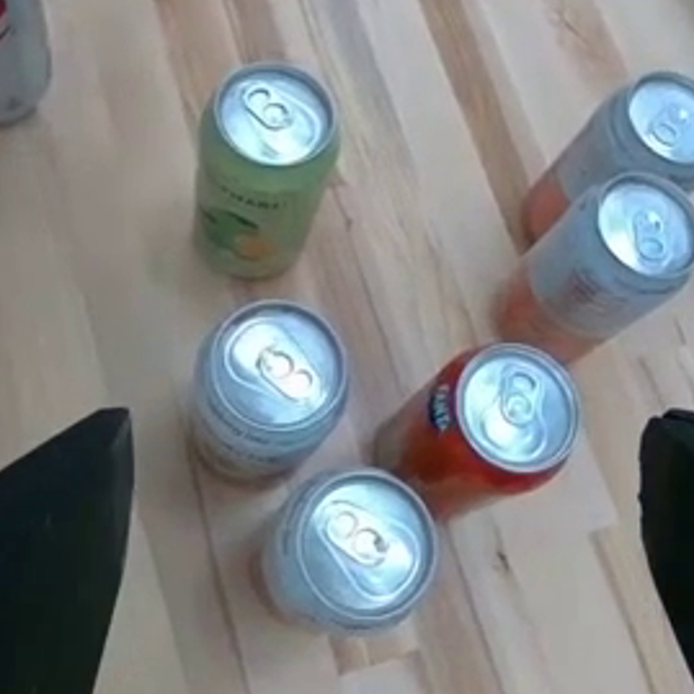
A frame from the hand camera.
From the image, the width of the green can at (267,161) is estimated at 6.0 cm.
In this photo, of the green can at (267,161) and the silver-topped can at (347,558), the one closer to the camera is the silver-topped can.
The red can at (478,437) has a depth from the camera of 34.0 cm.
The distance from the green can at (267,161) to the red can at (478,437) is 15.0 cm.
